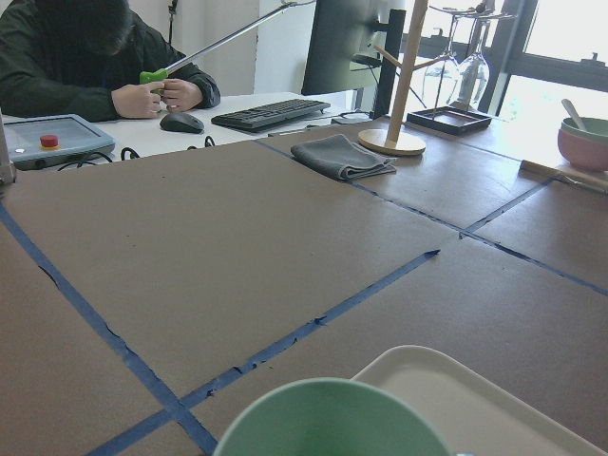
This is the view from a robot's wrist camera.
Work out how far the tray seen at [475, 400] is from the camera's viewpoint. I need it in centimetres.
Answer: 29.1 centimetres
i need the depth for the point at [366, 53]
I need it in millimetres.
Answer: 1140 millimetres
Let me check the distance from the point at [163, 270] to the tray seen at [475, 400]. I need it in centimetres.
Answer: 26.6 centimetres
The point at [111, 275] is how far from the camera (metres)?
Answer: 0.372 metres
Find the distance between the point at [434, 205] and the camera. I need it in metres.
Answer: 0.594 metres
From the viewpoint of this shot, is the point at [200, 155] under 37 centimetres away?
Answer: nope
